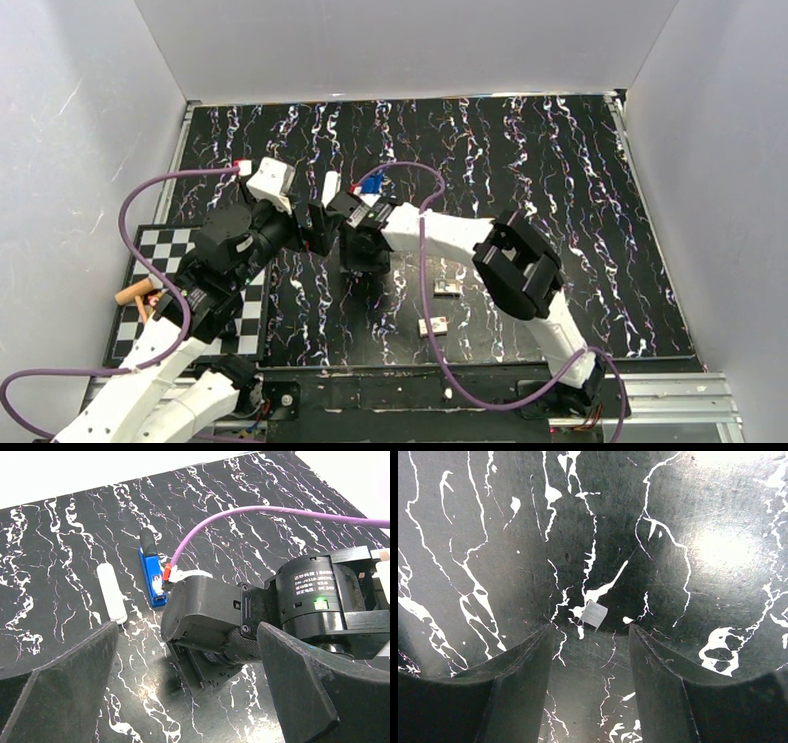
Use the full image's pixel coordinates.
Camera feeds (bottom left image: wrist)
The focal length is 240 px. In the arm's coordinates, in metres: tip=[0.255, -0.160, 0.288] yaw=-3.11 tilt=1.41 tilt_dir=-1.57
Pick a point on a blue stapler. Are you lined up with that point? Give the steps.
Blue stapler: at (152, 575)
Where the gripper would land if lowered vertically: (165, 695)
Offset right in the image: about -0.036 m
Offset up in the image: about 0.199 m
Image right, in the arm's axes = (cos(yaw), sin(yaw)) = (cos(-3.11), sin(-3.11)) = (-1.000, -0.032)
Image up, in the arm's axes = (-sin(yaw), cos(yaw)) = (0.032, -1.000)
Move = offset right * image right + offset up * image up = -0.036 * (-1.000, -0.032) + 0.199 * (0.032, -1.000) = (0.042, -0.198) m
New position = tip + move = (0.255, -0.160) + (0.042, -0.198) = (0.297, -0.358) m
Length of the move = sqrt(0.042^2 + (-0.198)^2) = 0.202 m
Lined up (within 0.02 m)? 0.202 >= 0.02, so no
